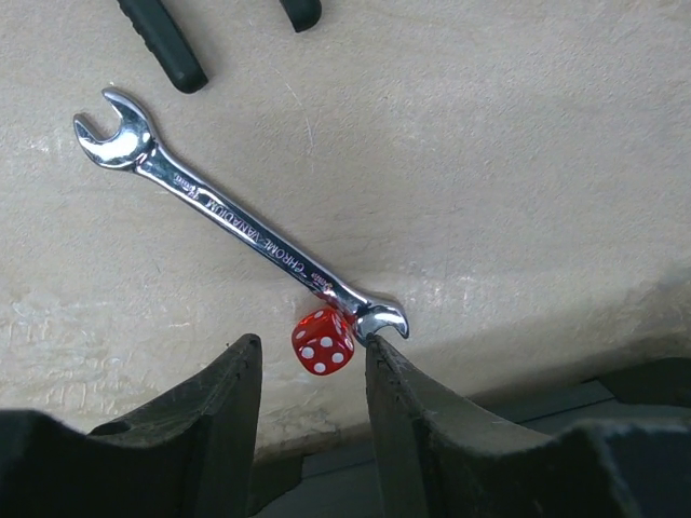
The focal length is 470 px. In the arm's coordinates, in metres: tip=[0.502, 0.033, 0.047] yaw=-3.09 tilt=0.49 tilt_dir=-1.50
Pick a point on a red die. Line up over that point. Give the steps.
Red die: pixel (323, 341)
Spot straight below the gripper: (314, 320)
Error right in the picture ≈ 0.004 m
Error up in the picture ≈ -0.006 m
Picture right, in the arm's axes = (cos(yaw), sin(yaw)) = (cos(-3.09), sin(-3.09)) = (-0.999, -0.052)
Picture up, in the arm's axes = (-sin(yaw), cos(yaw)) = (0.052, -0.999)
Move = error right * picture right + error up * picture up = 0.004 * (-0.999, -0.052) + (-0.006) * (0.052, -0.999) = (-0.004, 0.006) m
Goal = tip + move = (0.502, 0.033) + (-0.004, 0.006) = (0.498, 0.039) m
Length of the move = sqrt((-0.004)^2 + 0.006^2) = 0.007 m
Lined up to begin with (within 0.02 m)? 0.007 < 0.02, so yes
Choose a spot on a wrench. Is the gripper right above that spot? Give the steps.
Wrench: pixel (232, 229)
Spot straight below the gripper: (314, 320)
Error right in the picture ≈ -0.028 m
Error up in the picture ≈ 0.033 m
Picture right, in the arm's axes = (cos(yaw), sin(yaw)) = (cos(-3.09), sin(-3.09)) = (-0.999, -0.052)
Picture up, in the arm's axes = (-sin(yaw), cos(yaw)) = (0.052, -0.999)
Move = error right * picture right + error up * picture up = -0.028 * (-0.999, -0.052) + 0.033 * (0.052, -0.999) = (0.030, -0.032) m
Goal = tip + move = (0.502, 0.033) + (0.030, -0.032) = (0.532, 0.001) m
Length of the move = sqrt(0.030^2 + (-0.032)^2) = 0.044 m
Lined up (within 0.02 m)? 0.044 >= 0.02, so no
